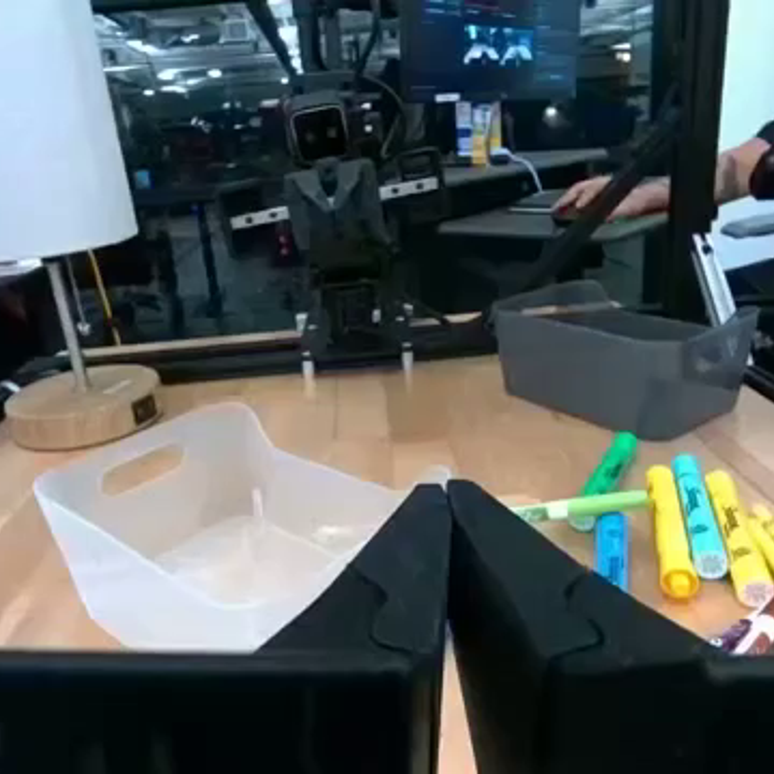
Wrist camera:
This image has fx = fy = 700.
To set a sponge in the same half of the image as the teal marker @ (701,523), should the robot put it in the left or right half? right
Within the frame, could more equal-width items be lined up side by side to the right of the yellow marker @ (753,583) than to its left? no
